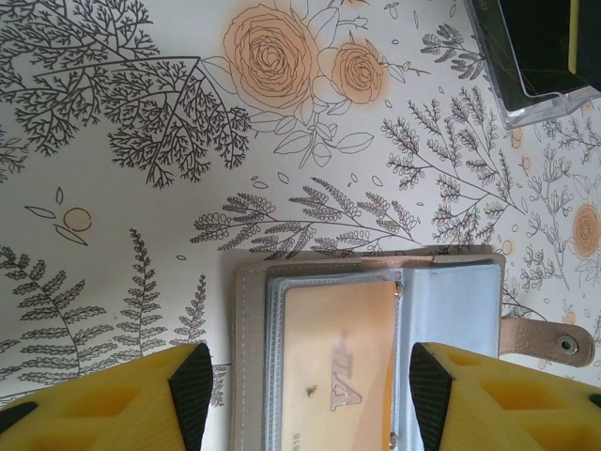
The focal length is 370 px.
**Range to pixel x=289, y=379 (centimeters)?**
13.8 centimeters

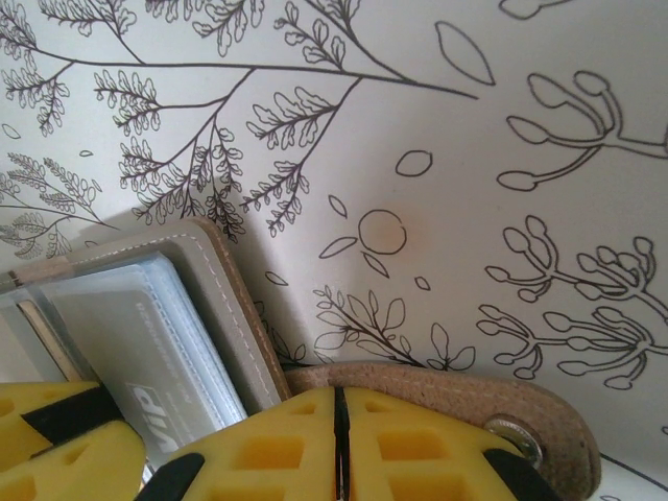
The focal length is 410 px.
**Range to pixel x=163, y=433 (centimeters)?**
11.7 centimeters

